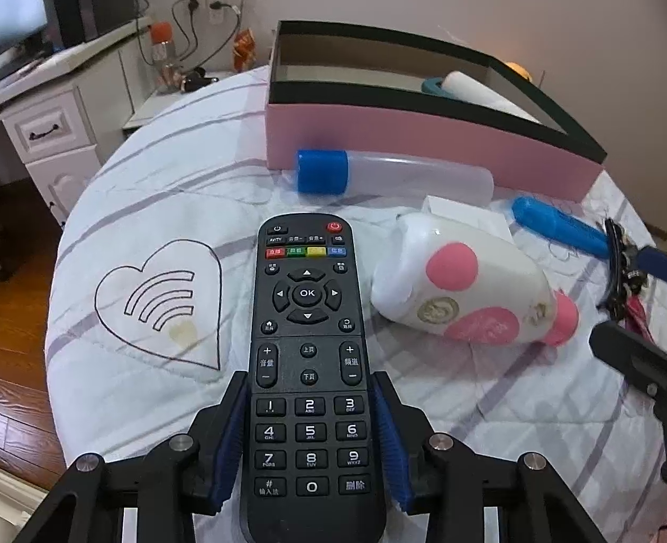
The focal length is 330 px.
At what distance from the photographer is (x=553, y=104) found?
242 mm

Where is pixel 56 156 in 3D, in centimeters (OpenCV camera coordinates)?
(-73.5, -33.7, 60.4)

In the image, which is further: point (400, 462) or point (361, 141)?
point (361, 141)

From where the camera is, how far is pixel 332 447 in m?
0.09

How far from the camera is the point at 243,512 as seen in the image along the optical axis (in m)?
0.08

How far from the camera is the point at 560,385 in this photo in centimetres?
12.5

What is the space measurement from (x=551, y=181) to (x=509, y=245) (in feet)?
0.52

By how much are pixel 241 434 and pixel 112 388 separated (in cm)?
6.1

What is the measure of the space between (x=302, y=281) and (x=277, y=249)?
0.02 metres

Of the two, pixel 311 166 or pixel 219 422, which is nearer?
pixel 219 422

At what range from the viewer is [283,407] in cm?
9.6

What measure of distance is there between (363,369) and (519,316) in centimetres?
6.4

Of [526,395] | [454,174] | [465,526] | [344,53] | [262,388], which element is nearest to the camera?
[465,526]

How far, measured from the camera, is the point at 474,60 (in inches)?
13.00

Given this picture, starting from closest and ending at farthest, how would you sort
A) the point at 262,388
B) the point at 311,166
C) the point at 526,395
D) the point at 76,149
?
the point at 262,388
the point at 526,395
the point at 311,166
the point at 76,149

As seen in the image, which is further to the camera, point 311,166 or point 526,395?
point 311,166

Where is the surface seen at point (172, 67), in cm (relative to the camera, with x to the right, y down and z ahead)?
(-50.2, -67.9, 81.4)

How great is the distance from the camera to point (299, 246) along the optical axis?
0.14 meters

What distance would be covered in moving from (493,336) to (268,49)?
1.17 meters

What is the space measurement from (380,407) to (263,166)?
156 mm

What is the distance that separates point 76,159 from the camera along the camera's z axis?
633mm

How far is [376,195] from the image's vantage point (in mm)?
189

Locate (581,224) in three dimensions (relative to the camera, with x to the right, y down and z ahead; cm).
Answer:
(18.3, -3.8, 18.7)
